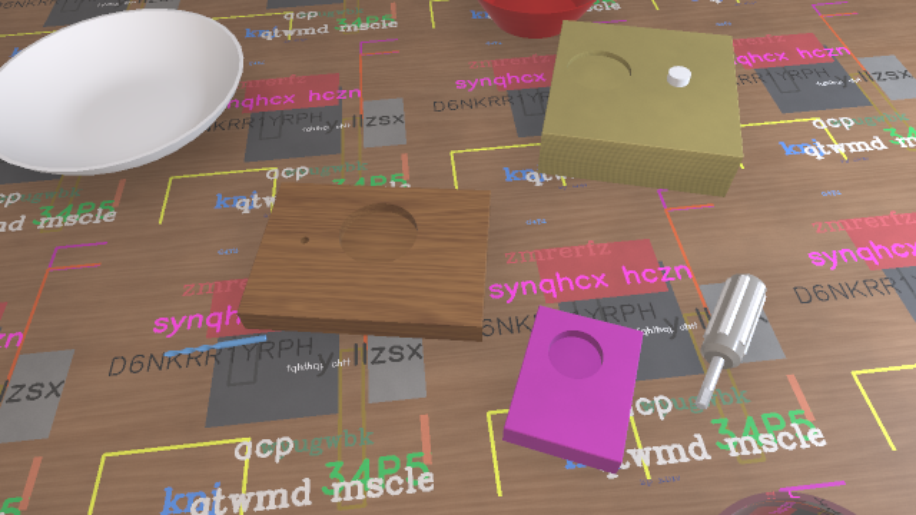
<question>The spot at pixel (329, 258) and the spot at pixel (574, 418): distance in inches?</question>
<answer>approximately 7 inches</answer>
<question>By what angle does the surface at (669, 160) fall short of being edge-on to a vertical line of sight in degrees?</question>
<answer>approximately 0°</answer>
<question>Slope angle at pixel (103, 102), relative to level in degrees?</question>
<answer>approximately 0°</answer>
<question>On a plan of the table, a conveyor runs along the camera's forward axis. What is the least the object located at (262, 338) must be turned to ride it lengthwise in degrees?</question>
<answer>approximately 82°</answer>
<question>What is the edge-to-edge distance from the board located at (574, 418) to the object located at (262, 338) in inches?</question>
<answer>approximately 6 inches</answer>
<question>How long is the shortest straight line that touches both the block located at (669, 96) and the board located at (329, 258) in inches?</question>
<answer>approximately 2 inches</answer>
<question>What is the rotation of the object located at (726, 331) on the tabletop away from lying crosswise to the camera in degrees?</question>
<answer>approximately 59°</answer>
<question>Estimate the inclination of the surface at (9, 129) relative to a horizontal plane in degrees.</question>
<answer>approximately 44°</answer>
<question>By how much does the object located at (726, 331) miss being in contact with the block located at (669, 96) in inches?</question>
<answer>approximately 3 inches</answer>
